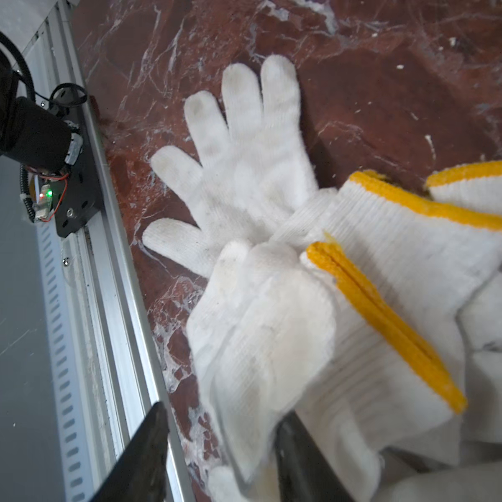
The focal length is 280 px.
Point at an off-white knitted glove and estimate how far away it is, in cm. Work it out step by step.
Pixel: (251, 182)
Opposite edges: (147, 247), (300, 99)
Apparent size = sqrt((300 - 147)^2 + (247 - 99)^2) = 213 px
True size ≈ 15.7 cm
Distance from the camera = focal length * true size / apparent size = 280 * 15.7 / 213 = 20.6 cm
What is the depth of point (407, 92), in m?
0.166
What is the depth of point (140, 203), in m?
0.269
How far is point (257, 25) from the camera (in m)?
0.235
